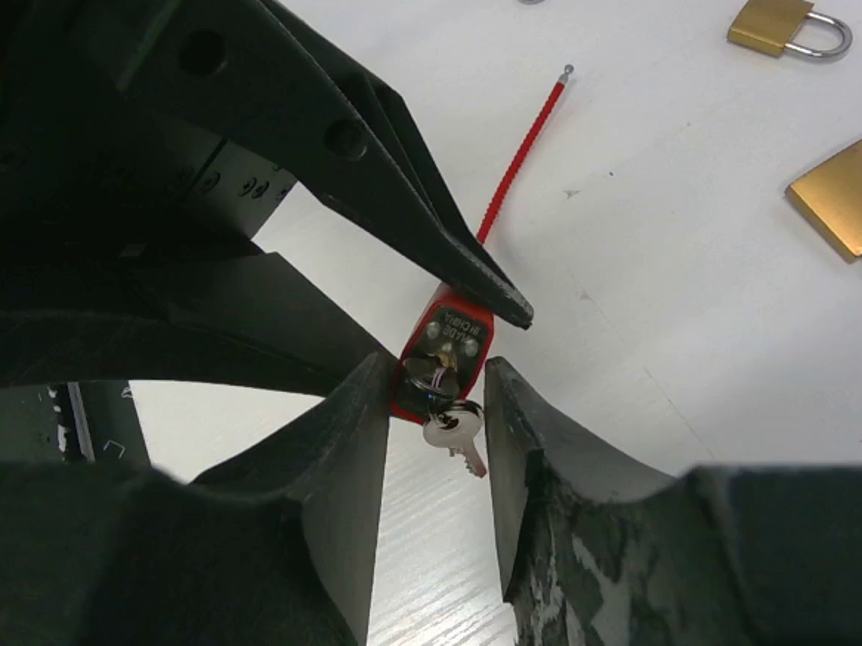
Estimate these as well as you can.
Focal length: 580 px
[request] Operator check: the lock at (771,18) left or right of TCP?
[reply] right
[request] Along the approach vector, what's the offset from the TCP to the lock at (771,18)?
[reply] 241 millimetres
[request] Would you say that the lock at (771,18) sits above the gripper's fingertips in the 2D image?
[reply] yes
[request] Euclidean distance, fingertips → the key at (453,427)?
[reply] 15 millimetres
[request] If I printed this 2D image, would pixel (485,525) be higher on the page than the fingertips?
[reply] no
